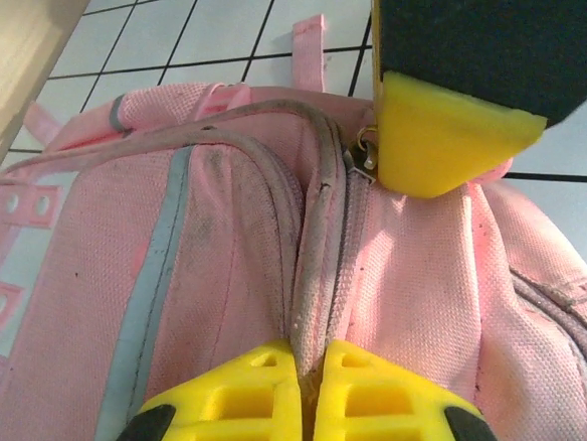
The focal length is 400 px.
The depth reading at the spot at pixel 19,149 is 0.442 metres.
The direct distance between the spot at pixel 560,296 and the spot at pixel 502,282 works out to 0.023 metres.
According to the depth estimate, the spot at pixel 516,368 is 0.096 metres from the camera.
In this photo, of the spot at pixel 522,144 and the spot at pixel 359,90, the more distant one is the spot at pixel 359,90.
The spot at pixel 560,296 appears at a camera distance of 0.114 metres.
